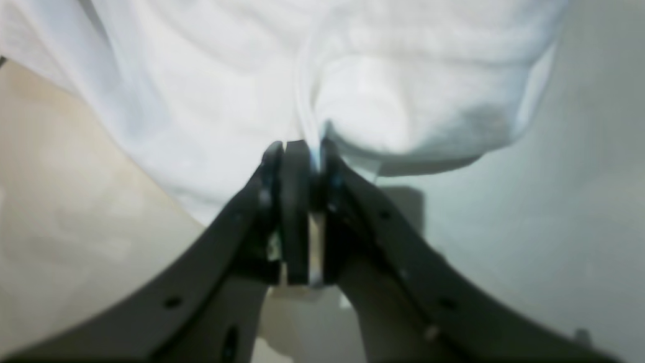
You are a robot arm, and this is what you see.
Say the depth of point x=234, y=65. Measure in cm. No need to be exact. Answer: 17
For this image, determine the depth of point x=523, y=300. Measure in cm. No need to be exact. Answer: 15
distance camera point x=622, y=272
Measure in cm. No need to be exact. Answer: 14
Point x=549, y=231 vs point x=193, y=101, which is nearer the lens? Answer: point x=549, y=231
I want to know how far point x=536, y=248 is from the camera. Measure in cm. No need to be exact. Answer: 15
